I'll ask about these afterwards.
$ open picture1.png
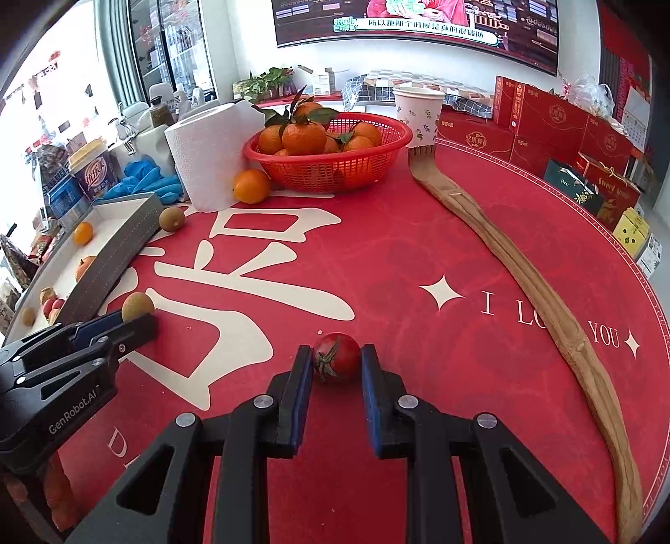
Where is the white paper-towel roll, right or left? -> left
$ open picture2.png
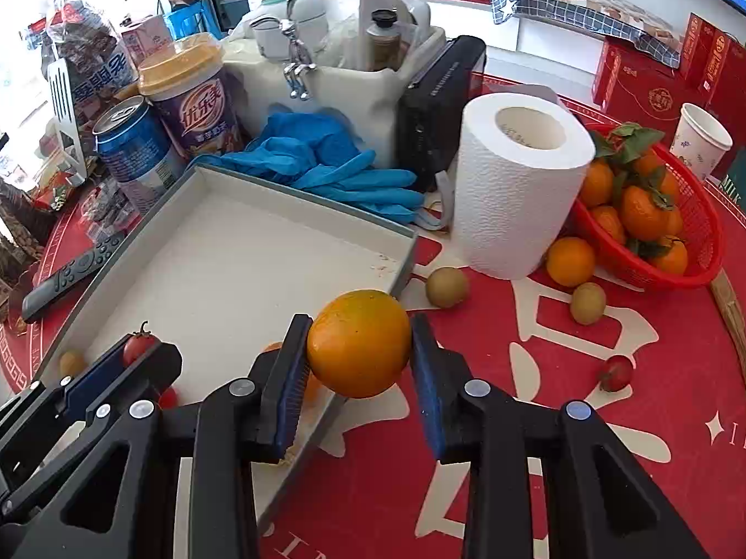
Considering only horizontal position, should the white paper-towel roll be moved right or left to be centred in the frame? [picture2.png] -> left
